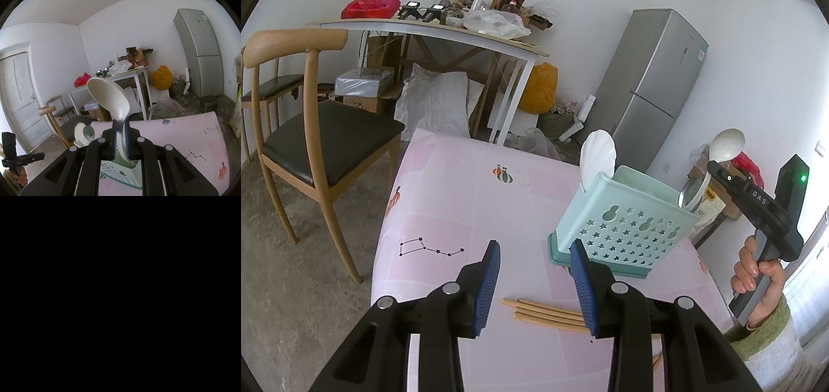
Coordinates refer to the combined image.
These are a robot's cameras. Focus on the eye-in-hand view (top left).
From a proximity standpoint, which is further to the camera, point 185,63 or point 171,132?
point 185,63

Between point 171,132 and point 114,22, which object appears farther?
point 114,22

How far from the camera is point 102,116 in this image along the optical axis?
4.653ft

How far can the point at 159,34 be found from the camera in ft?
4.81

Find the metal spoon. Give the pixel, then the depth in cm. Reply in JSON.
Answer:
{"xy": [89, 133], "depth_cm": 24.7}

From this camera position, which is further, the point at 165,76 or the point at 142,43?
the point at 142,43

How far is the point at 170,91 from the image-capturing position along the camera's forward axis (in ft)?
4.97

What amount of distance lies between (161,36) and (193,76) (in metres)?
1.05

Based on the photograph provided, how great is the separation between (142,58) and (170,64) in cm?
63.1

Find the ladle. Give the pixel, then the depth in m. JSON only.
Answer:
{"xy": [108, 96], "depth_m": 0.119}

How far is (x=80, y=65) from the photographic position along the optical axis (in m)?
2.22

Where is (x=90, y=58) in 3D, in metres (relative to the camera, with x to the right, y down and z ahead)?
(-0.817, -1.154, 2.371)

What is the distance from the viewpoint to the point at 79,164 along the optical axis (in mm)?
58

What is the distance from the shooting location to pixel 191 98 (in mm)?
1336

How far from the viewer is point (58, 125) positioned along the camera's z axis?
0.53 m

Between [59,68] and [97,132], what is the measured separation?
1898 mm

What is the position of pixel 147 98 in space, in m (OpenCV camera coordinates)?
(0.509, -0.026, 1.608)

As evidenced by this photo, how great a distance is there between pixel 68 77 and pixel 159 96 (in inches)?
78.13

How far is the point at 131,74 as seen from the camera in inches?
33.00
